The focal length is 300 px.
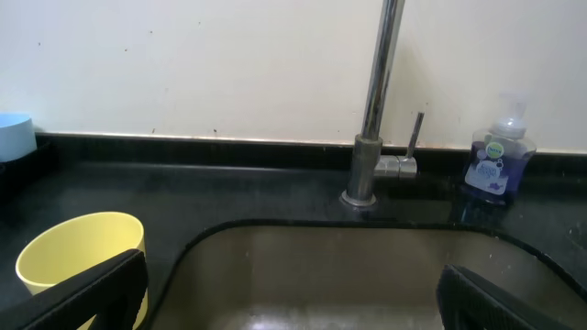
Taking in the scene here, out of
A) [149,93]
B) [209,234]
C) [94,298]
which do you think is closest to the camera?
[94,298]

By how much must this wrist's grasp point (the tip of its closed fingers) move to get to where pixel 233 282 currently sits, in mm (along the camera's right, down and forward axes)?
(-56, 76, 175)

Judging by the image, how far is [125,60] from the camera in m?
0.399

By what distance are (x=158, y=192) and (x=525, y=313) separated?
0.387 metres

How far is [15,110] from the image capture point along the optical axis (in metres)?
0.426

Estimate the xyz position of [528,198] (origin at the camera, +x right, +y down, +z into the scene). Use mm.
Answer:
(301, 39, 380)

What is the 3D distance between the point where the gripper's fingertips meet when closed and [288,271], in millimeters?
199

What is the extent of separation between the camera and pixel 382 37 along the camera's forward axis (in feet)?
0.958

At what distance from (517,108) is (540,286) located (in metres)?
0.191

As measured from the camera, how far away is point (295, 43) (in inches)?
15.04

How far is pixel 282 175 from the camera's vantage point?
422mm

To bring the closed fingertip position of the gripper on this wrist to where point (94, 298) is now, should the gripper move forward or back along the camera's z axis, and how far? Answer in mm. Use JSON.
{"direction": "back", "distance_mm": 27}

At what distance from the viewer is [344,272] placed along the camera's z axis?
0.931 ft

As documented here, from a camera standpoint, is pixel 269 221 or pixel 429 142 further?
pixel 429 142

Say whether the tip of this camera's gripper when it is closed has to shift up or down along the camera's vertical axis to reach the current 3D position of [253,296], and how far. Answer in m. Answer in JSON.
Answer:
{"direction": "down", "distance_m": 0.083}

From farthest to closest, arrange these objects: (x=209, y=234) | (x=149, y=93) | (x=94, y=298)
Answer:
(x=149, y=93)
(x=209, y=234)
(x=94, y=298)

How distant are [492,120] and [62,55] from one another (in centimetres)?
59.6

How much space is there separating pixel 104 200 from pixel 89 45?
0.681 ft

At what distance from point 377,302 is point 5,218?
1.319ft

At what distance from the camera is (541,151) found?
0.435m

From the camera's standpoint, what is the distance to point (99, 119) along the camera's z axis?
1.422 feet

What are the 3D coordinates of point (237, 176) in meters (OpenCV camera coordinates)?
(-0.079, 0.011, 0.418)

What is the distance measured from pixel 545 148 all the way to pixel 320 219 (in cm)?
36.7

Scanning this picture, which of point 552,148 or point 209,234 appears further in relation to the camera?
point 552,148

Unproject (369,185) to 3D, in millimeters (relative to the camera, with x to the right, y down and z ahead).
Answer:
(87, 20, 345)

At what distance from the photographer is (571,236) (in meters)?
0.317

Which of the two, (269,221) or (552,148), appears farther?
(552,148)
